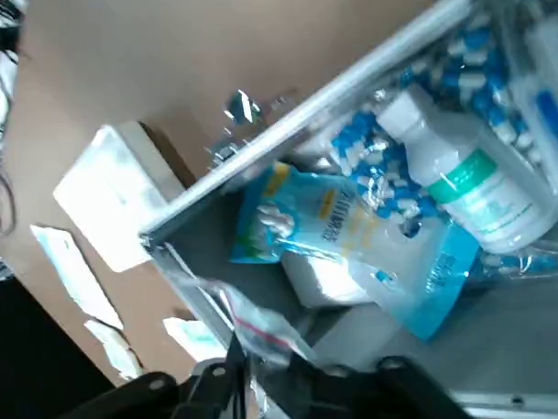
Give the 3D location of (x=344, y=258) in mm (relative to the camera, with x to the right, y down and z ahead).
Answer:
(45, 34, 244)

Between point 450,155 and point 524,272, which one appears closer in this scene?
point 450,155

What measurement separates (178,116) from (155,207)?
115 millimetres

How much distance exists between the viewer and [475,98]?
17.4cm

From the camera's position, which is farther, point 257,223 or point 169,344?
point 169,344

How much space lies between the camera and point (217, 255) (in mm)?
276

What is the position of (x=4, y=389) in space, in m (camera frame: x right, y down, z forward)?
(-0.793, 0.519, 1.013)

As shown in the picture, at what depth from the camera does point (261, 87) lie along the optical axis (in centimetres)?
27.7

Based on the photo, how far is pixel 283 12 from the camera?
0.239 meters

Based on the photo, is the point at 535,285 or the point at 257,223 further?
the point at 257,223

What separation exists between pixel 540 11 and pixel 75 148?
0.505m

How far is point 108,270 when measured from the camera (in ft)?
2.086

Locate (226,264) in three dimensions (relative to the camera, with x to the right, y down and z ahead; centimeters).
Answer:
(-4.1, 4.3, 27.8)

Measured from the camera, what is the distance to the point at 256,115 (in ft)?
0.554

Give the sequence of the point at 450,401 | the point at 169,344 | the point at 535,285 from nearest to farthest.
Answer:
the point at 450,401, the point at 535,285, the point at 169,344

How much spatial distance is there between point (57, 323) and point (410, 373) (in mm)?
1314

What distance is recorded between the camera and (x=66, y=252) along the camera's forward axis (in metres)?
0.703

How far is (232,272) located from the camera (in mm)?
280

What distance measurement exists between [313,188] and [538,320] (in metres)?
0.153

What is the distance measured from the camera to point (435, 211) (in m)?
0.215

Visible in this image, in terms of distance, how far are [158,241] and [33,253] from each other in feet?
2.525

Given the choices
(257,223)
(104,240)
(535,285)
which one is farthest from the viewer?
(104,240)

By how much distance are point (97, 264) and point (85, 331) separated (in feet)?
1.345
